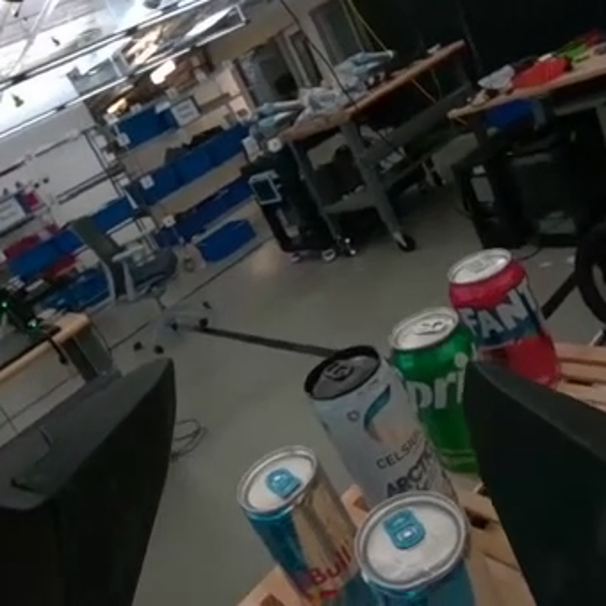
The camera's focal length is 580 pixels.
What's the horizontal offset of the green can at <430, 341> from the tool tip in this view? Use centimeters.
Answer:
My estimate is 9.7 centimeters to the right.
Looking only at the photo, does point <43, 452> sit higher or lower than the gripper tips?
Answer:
Point <43, 452> is lower in the photo.
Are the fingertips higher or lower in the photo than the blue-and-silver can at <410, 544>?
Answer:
The fingertips are higher in the photo.
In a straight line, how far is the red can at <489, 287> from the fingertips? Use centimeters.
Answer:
The red can at <489, 287> is 39.0 centimeters away.
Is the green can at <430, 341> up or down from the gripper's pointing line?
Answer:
To aim directly at the green can at <430, 341>, the end effector must shift, in its own frame, down.
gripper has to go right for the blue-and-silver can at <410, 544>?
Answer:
yes
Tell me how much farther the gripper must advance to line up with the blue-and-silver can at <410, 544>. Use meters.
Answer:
0.101 meters along the approach axis.
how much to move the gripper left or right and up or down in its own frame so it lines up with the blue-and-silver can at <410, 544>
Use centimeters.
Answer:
The gripper should go 4.6 centimeters to the right and 13.4 centimeters down.
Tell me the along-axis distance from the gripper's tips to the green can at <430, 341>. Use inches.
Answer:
Approximately 11.2 inches.
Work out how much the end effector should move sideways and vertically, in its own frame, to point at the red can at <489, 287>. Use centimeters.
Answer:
To center the red can at <489, 287> on the tool axis, the gripper moves 15.6 centimeters to the right and 10.1 centimeters down.
